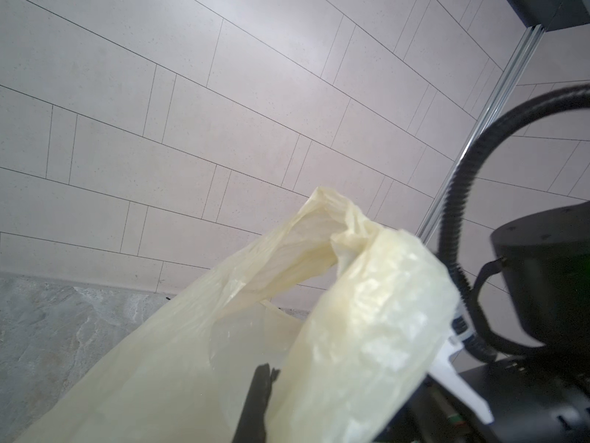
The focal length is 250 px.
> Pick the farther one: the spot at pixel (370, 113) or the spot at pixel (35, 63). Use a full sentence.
As for the spot at pixel (370, 113) and the spot at pixel (35, 63), the farther away is the spot at pixel (370, 113).
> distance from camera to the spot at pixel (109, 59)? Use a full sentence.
By my estimate, the spot at pixel (109, 59) is 16.9 inches from the camera.
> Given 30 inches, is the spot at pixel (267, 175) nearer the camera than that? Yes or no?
Yes
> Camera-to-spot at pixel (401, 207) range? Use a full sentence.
The depth of the spot at pixel (401, 207) is 33.3 inches.
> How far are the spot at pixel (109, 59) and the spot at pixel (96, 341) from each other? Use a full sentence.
The vector from the spot at pixel (109, 59) to the spot at pixel (96, 341) has a length of 18.6 inches.
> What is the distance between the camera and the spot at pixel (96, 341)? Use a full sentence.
The range from the camera to the spot at pixel (96, 341) is 15.0 inches.
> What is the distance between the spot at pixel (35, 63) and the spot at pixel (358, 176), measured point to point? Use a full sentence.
The distance of the spot at pixel (35, 63) from the spot at pixel (358, 176) is about 28.7 inches.
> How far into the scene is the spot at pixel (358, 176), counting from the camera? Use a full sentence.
The camera sees the spot at pixel (358, 176) at a depth of 29.2 inches.
